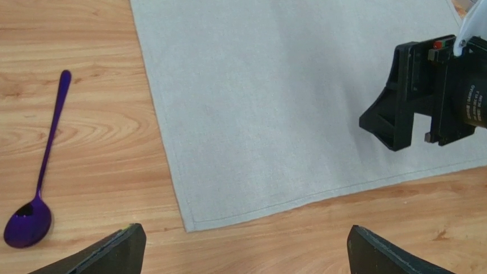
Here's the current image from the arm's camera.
1. Figure out whether the spoon @ column 30, row 222 lies left or right of the hand.
Left.
2. In order to align with the handle @ column 65, row 79, should the arm translate left or right?
Left.
3. Tell me the distance between the camera and the spoon @ column 30, row 222.
Roughly 348 millimetres.
4. If we only count the gripper's forward direction, how far is the handle @ column 65, row 79 from the fingertips?
Roughly 285 millimetres.
